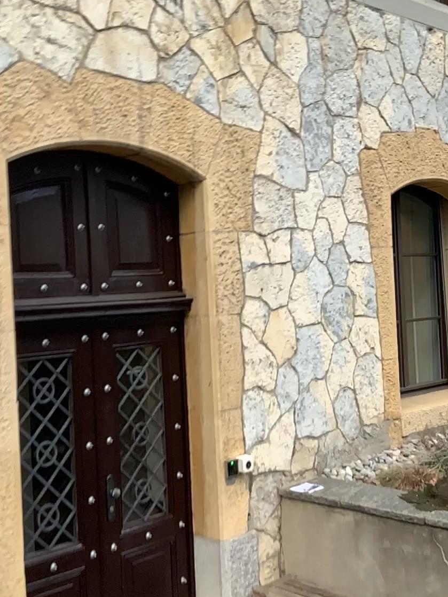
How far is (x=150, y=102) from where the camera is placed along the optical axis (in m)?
4.68

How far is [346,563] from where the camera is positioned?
5.01 m

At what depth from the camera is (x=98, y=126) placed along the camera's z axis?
14.6ft

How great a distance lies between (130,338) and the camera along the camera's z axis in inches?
194

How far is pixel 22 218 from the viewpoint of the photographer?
14.1ft

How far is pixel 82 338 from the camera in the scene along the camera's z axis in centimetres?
468

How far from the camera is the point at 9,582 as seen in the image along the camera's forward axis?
4.07 m

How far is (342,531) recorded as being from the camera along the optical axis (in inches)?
198

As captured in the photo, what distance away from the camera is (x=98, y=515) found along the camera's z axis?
4759 mm
